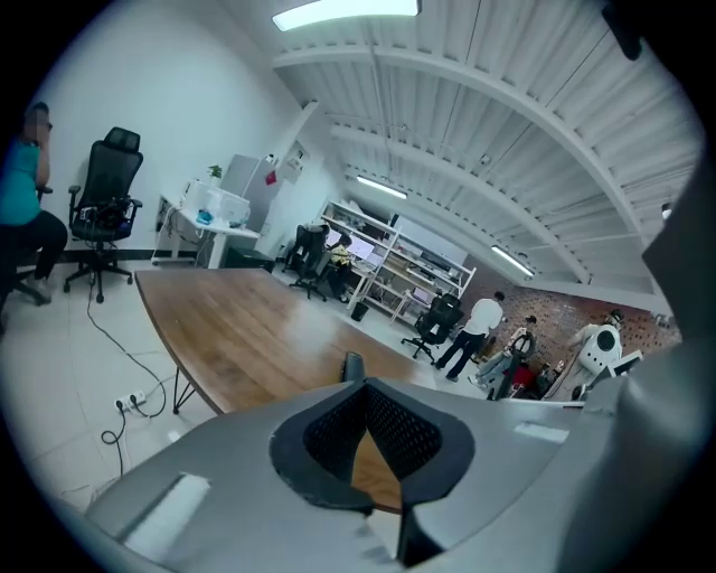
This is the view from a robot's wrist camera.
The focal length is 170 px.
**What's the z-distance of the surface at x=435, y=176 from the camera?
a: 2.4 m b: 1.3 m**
a

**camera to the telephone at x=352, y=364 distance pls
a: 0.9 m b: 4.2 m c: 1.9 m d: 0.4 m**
d

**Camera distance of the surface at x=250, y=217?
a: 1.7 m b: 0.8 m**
a

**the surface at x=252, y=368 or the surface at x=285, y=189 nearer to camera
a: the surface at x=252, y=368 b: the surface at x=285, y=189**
a

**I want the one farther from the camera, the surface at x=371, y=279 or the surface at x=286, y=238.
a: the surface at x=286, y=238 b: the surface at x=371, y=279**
b

